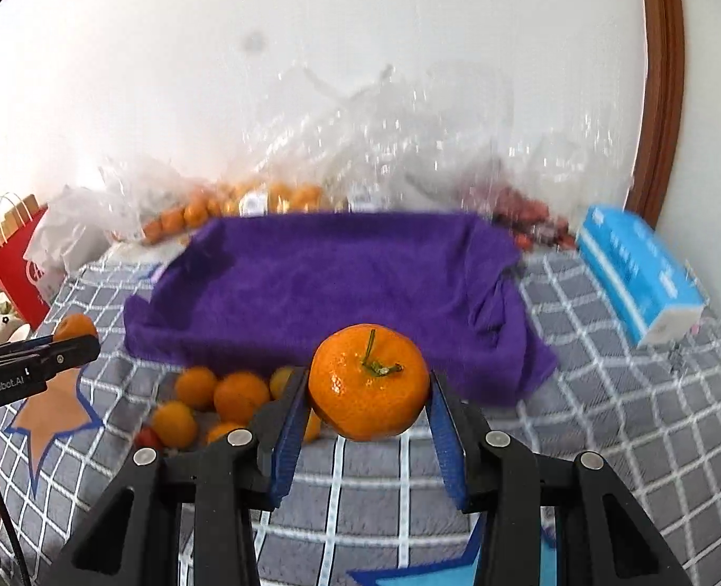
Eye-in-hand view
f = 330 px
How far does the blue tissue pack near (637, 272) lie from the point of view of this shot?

21.9cm.

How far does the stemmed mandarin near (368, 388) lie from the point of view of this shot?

9.8cm.

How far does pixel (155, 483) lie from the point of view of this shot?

5.4cm.

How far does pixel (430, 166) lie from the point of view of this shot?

34.1cm.

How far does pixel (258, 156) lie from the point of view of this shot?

42.3cm.

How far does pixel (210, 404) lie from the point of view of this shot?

21.9cm.

